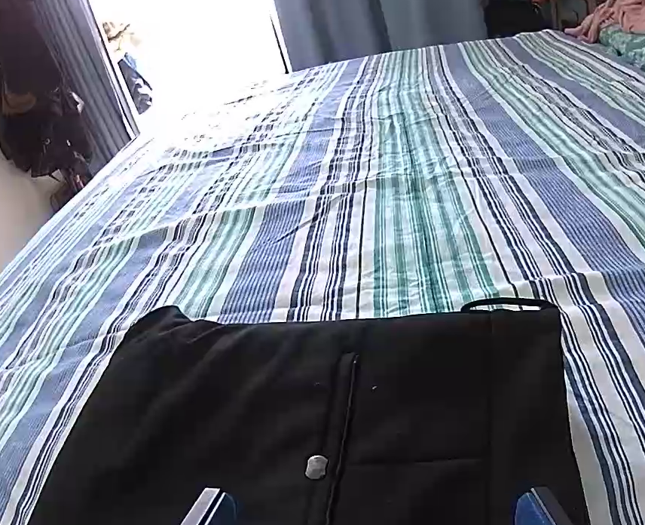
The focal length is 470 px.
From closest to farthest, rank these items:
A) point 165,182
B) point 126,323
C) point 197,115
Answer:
point 126,323
point 165,182
point 197,115

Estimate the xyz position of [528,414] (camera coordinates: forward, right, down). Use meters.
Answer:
(0.176, 0.088, 0.062)

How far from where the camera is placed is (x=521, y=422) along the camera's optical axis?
0.174m

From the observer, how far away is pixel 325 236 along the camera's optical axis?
49.6 centimetres

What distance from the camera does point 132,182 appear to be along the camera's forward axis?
0.982m

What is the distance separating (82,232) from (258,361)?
714 mm

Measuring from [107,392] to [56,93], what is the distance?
2475 millimetres

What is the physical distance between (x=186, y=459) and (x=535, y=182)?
0.477 m

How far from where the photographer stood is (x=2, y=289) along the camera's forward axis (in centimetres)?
75.7

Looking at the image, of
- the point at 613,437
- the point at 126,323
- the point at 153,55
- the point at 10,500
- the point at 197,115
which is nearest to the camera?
the point at 613,437

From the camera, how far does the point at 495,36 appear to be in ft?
6.654

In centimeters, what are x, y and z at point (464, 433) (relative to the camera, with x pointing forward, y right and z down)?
(18.0, 6.0, 7.1)

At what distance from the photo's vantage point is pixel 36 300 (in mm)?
635

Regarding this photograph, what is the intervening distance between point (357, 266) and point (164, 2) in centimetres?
332.7

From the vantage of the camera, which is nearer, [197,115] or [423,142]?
[423,142]

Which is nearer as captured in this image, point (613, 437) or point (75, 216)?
point (613, 437)

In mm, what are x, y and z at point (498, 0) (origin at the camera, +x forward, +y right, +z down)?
(1995, 821, -1402)

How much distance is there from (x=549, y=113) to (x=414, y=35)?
65.64 inches

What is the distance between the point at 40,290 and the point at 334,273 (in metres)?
0.525

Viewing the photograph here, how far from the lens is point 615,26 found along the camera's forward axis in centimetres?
111.0

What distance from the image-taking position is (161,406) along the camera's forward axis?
26.5cm

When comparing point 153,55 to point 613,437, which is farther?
point 153,55

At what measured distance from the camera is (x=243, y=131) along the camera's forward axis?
1.044 m
